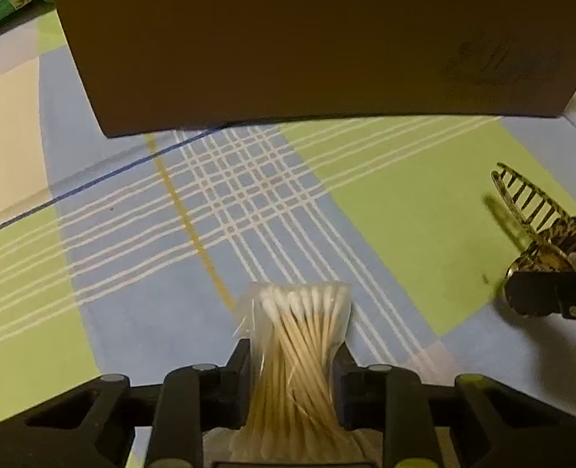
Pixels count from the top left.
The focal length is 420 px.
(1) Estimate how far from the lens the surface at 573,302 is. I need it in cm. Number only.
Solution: 13.8
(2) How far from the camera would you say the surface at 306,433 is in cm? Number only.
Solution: 13.1
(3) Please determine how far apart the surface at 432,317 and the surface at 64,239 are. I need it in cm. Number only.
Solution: 19.9
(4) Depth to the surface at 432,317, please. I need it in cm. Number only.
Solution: 19.2
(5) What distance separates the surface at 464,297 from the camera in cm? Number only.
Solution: 19.8
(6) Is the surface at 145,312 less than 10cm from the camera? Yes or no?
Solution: No
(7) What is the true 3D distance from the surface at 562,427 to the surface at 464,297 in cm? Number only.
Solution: 14.2
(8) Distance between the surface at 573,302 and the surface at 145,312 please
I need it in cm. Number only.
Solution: 18.9
